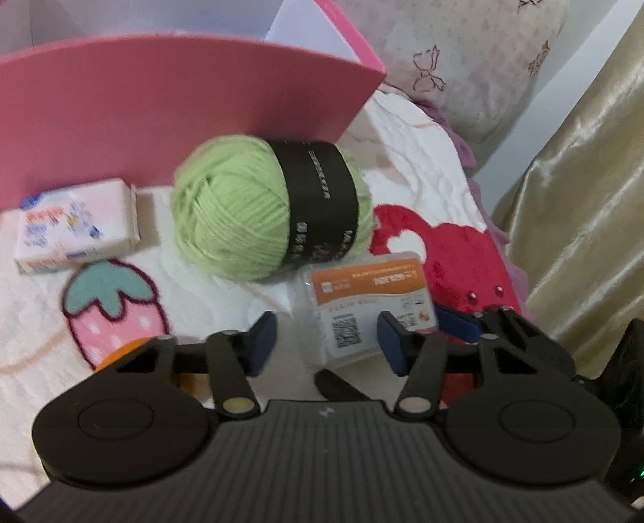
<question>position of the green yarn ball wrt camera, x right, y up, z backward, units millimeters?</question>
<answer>(-28, 19, -130)</answer>
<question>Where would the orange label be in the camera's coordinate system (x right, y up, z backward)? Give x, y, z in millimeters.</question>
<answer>(25, -13, -172)</answer>
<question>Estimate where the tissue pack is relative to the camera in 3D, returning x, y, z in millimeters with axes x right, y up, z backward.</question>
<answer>(-138, 17, -123)</answer>
